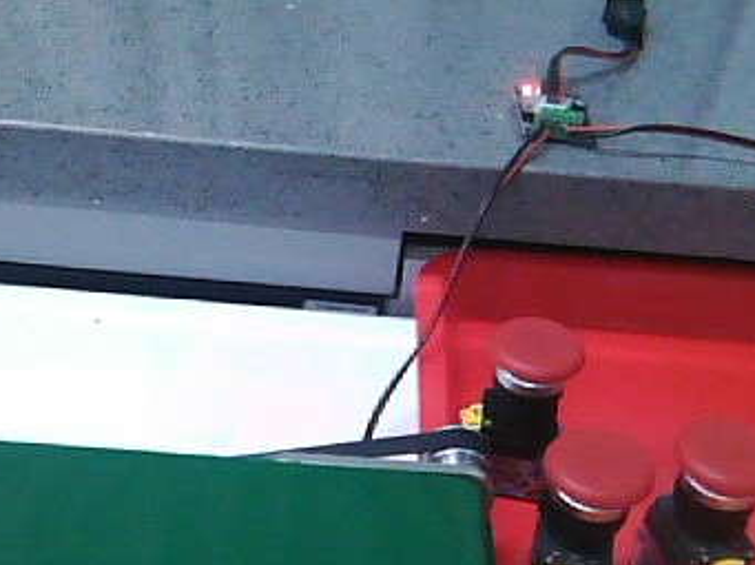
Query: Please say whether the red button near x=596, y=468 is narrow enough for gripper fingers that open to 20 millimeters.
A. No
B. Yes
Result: A
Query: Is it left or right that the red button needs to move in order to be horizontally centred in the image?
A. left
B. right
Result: A
